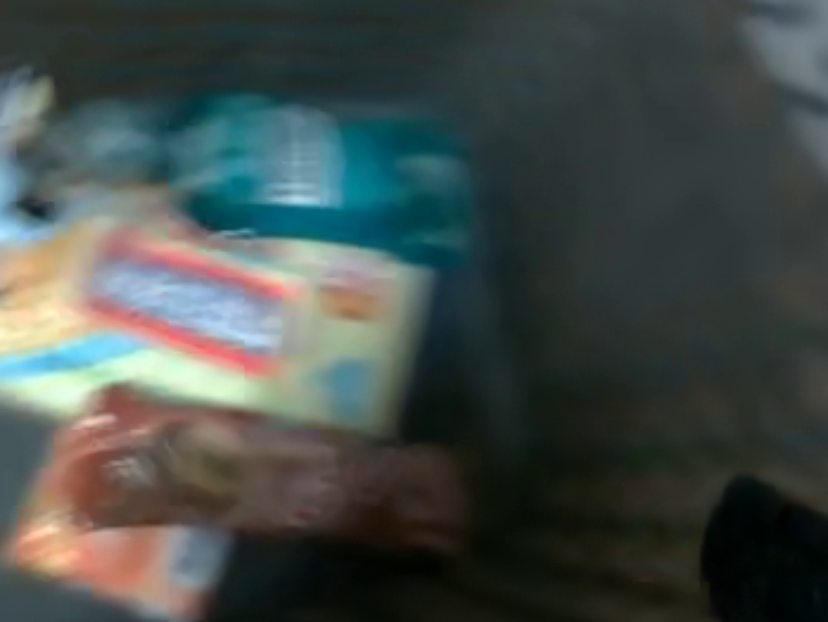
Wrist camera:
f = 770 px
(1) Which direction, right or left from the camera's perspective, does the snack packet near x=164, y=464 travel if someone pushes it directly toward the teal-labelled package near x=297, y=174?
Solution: right
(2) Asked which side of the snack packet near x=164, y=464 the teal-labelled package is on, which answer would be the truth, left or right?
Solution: right
